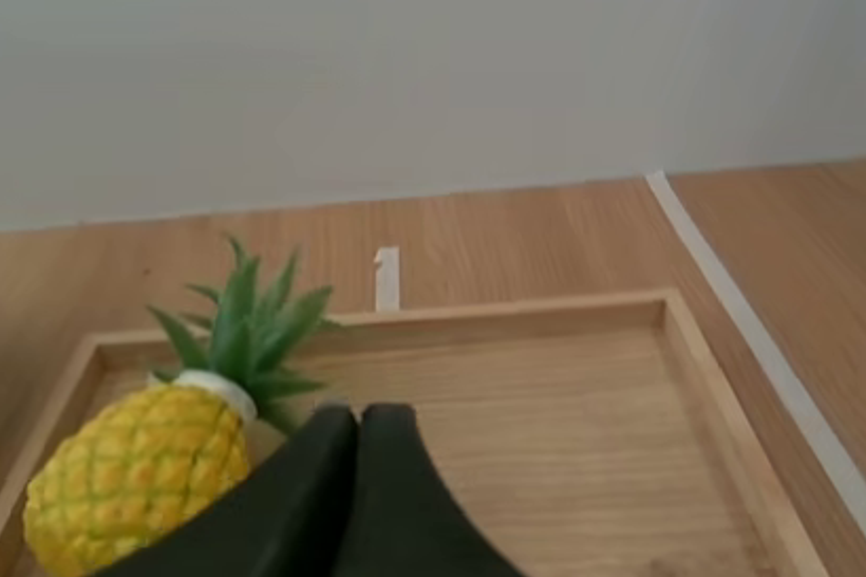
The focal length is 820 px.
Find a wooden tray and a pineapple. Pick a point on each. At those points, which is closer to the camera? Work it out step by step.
Wooden tray: pixel (588, 432), depth ≈ 31.0 cm
Pineapple: pixel (161, 453), depth ≈ 23.6 cm
Compare the depths: 23.6 < 31.0
Answer: pineapple
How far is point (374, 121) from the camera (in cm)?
47.7
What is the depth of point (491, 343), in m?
0.358
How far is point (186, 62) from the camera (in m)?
0.452
